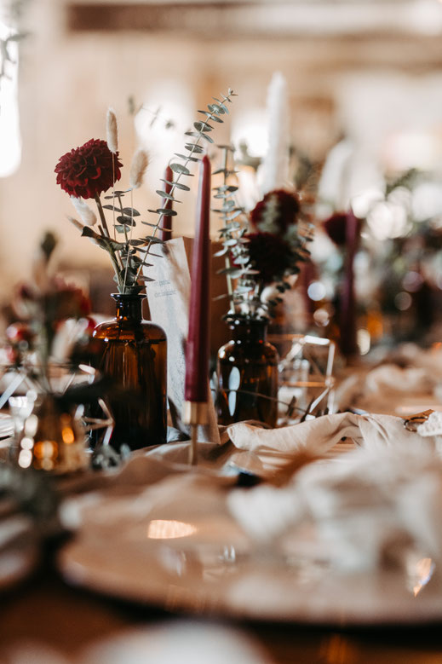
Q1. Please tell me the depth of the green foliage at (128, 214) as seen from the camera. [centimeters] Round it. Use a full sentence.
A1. The range from the camera to the green foliage at (128, 214) is 99 centimeters.

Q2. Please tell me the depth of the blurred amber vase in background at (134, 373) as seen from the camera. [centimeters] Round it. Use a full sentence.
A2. The range from the camera to the blurred amber vase in background at (134, 373) is 98 centimeters.

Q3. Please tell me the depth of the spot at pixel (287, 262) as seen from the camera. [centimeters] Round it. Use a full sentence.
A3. The range from the camera to the spot at pixel (287, 262) is 108 centimeters.

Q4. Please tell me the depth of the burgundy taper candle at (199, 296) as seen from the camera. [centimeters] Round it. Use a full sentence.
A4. The range from the camera to the burgundy taper candle at (199, 296) is 84 centimeters.

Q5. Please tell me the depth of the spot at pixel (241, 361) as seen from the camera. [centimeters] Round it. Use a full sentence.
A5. The range from the camera to the spot at pixel (241, 361) is 109 centimeters.

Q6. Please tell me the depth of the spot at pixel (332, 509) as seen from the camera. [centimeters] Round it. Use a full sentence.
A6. The range from the camera to the spot at pixel (332, 509) is 68 centimeters.

